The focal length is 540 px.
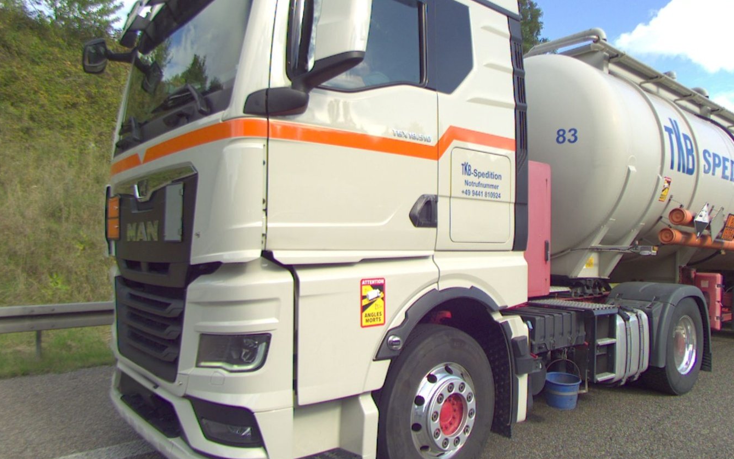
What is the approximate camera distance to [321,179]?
2.74 meters

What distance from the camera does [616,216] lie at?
17.5 ft

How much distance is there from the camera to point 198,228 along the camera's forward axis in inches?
107

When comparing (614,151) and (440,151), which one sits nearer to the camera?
(440,151)

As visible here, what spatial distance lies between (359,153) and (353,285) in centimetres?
67

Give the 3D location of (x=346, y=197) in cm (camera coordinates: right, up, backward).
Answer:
(-10, 16, -284)

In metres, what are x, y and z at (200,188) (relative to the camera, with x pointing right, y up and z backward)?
(-0.85, 0.20, -2.80)

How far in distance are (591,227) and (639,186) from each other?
626mm

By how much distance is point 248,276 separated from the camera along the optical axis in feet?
8.64

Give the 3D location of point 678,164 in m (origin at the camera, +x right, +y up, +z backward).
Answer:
(3.34, 0.67, -5.78)

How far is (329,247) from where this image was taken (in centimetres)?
280

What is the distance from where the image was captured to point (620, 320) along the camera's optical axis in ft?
15.3

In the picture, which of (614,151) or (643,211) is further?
(643,211)

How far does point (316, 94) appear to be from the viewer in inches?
108

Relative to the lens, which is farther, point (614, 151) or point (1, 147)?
point (1, 147)

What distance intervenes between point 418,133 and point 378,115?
11.4 inches

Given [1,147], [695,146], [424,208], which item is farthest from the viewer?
[1,147]

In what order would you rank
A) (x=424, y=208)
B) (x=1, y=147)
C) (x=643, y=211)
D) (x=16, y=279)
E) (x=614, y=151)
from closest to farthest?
(x=424, y=208) < (x=614, y=151) < (x=643, y=211) < (x=16, y=279) < (x=1, y=147)

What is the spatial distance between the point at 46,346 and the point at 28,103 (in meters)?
12.2

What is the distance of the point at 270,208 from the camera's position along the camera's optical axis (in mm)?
2570

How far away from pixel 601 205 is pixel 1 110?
53.7 ft

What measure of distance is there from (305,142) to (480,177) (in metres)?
1.31

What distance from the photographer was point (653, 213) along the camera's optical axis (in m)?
5.74
